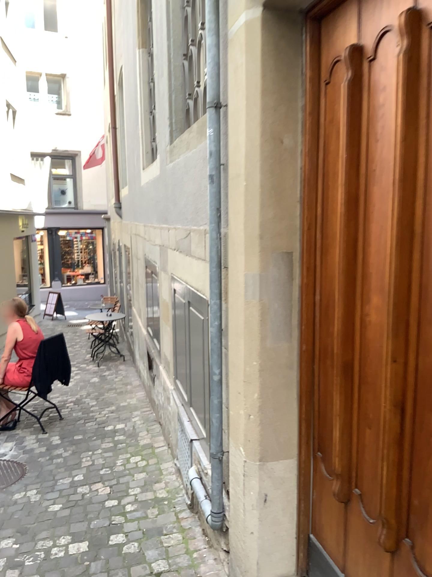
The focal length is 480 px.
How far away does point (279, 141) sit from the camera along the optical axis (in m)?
1.68

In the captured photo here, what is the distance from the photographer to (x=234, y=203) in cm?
181

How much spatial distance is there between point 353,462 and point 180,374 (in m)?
1.76

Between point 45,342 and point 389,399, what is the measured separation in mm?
3933

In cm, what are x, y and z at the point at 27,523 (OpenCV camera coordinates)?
(-111, 138, 281)

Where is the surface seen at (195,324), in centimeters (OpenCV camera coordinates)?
(-12, 21, 263)

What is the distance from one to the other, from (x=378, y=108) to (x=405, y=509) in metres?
1.10

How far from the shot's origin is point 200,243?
240 centimetres

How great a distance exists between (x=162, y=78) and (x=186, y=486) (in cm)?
283

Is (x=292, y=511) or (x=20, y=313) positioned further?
(x=20, y=313)

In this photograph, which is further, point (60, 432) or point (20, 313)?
point (20, 313)

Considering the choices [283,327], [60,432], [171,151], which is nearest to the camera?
[283,327]

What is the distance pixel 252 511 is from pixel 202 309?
967mm

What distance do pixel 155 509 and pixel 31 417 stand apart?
7.79ft

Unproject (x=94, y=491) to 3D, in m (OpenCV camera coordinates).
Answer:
(-0.80, 1.33, 3.14)

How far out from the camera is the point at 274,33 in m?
1.63

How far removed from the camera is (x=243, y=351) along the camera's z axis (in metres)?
1.80

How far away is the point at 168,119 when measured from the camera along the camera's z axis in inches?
135

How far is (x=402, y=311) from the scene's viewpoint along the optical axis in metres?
1.25

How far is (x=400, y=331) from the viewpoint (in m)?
1.26

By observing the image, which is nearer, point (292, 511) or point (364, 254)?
point (364, 254)

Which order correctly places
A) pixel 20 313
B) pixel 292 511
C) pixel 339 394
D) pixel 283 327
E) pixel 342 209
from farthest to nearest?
pixel 20 313 → pixel 292 511 → pixel 283 327 → pixel 339 394 → pixel 342 209

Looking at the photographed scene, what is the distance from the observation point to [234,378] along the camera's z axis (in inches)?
73.2
